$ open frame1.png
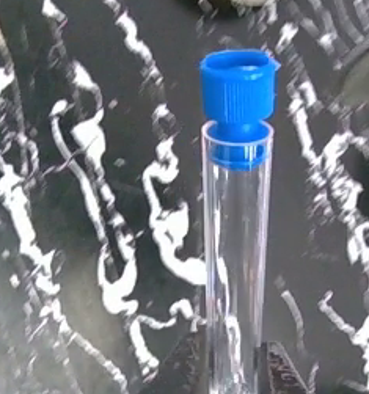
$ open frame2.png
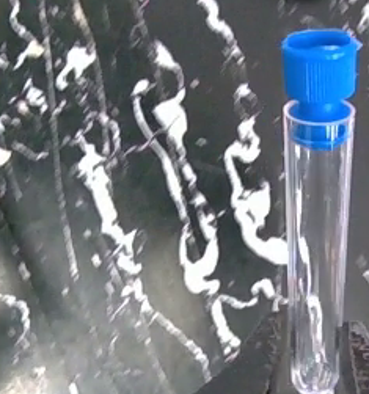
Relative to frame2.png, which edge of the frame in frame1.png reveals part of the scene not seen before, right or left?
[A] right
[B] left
[A]

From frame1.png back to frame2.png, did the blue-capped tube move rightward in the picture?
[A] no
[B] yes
[B]

